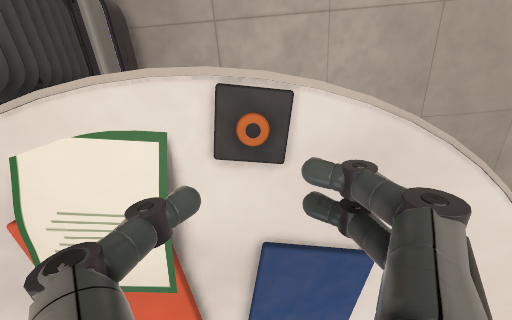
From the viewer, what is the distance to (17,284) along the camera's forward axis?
0.36 meters

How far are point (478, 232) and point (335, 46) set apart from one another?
0.86 m

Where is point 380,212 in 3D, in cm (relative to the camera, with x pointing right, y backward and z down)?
(4.9, -7.8, 2.1)

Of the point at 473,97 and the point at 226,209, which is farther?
the point at 473,97

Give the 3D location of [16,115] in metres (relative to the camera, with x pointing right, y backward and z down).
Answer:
(-0.312, -0.260, -0.058)

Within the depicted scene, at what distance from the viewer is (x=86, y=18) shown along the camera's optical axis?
2.086 feet

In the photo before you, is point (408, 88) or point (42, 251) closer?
point (42, 251)

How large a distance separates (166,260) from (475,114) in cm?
153.0

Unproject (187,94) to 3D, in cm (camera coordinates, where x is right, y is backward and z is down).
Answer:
(-8.7, -25.4, -8.4)

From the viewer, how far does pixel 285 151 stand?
27.5cm

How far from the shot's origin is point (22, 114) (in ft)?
0.85

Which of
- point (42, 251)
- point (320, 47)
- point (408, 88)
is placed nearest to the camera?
point (42, 251)

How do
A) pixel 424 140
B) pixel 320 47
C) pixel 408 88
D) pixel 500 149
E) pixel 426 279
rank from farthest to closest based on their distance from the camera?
1. pixel 500 149
2. pixel 408 88
3. pixel 320 47
4. pixel 424 140
5. pixel 426 279

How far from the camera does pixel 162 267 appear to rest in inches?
12.73

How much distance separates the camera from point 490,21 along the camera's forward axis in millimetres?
894

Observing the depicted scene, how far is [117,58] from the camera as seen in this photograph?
754 mm

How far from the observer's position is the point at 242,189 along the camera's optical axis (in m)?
0.30

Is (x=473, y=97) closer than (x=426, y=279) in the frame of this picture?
No

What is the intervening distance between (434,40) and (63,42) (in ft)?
4.74

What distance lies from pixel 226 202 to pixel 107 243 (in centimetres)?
23.8

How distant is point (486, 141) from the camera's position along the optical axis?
109.3 centimetres

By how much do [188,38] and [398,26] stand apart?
3.078ft

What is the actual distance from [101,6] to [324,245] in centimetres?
100.3
